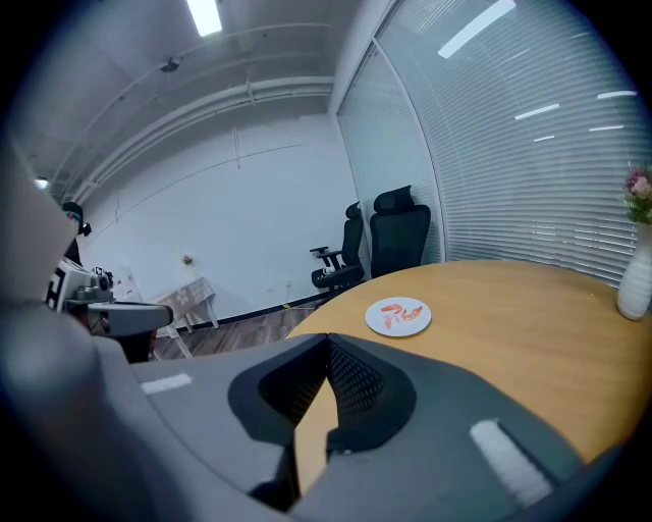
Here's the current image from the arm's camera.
camera range to the point at column 441, row 258: 0.83 m.
camera range to the point at column 301, row 211: 1.88 m.
distance between the point at column 439, row 331 and the point at column 333, row 115: 2.40 m.
